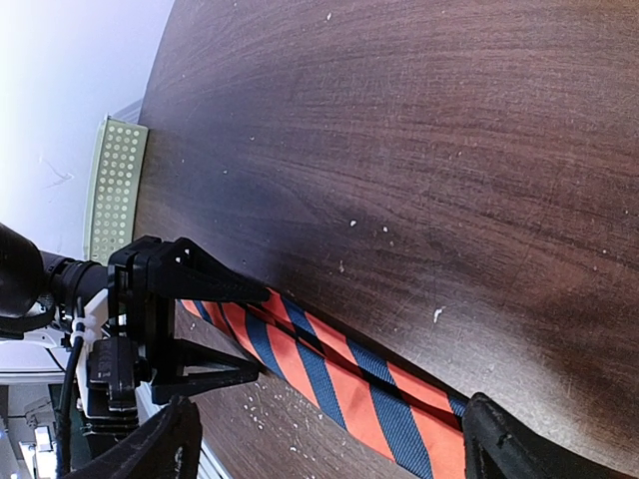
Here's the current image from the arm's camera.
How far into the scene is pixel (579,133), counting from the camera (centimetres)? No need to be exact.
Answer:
About 10 centimeters.
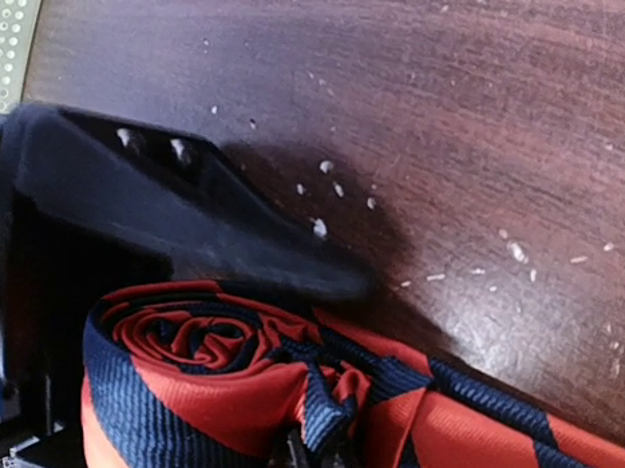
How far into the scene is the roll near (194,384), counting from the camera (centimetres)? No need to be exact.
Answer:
About 8 centimeters.
